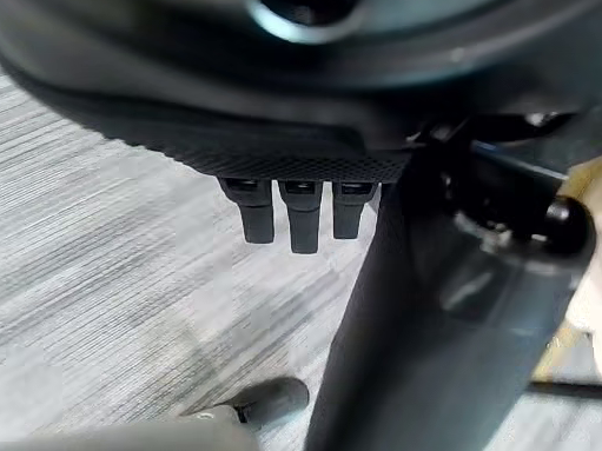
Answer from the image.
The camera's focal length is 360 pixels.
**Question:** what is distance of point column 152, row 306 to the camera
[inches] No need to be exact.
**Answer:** 22

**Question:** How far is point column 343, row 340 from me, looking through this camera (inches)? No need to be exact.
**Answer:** 3

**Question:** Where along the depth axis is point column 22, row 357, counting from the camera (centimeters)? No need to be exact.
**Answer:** 52

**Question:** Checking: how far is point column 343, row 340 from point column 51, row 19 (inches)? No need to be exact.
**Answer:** 3

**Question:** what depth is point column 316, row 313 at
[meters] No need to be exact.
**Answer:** 0.60

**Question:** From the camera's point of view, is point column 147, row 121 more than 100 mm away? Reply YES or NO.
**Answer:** NO

